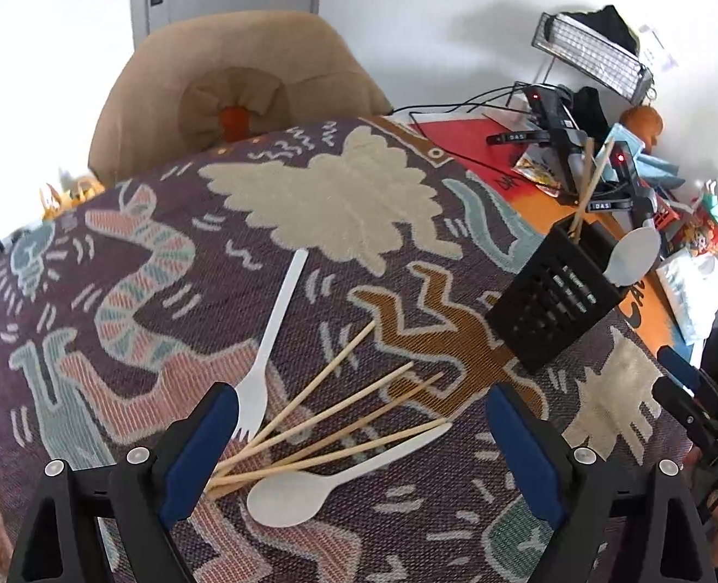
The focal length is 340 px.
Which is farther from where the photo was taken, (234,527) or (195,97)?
(195,97)

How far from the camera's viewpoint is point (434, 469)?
21.2cm

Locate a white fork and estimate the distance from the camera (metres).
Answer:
(253,389), 0.223 metres

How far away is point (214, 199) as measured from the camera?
336 mm

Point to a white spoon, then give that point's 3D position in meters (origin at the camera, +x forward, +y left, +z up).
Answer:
(303, 491), at (0.185, 0.035, -0.127)

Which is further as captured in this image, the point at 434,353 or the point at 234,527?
the point at 434,353

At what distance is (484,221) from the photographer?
377mm

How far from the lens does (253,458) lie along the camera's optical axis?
20.0 centimetres

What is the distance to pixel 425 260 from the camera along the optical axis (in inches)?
12.82

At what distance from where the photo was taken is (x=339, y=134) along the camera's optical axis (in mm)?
446

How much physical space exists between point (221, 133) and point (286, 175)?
0.272 m

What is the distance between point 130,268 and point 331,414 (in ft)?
0.759

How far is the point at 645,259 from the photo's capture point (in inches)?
6.39

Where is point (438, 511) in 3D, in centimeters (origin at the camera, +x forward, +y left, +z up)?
(19.3, -5.5, -15.3)

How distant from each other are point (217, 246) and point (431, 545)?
1.014ft

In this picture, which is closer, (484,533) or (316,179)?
(484,533)

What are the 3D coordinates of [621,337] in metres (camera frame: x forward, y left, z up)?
(0.302, -0.305, -0.054)

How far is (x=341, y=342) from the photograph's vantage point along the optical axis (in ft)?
0.859

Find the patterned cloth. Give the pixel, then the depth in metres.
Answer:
(150, 295), 0.257 metres

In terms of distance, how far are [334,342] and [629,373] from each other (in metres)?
0.326
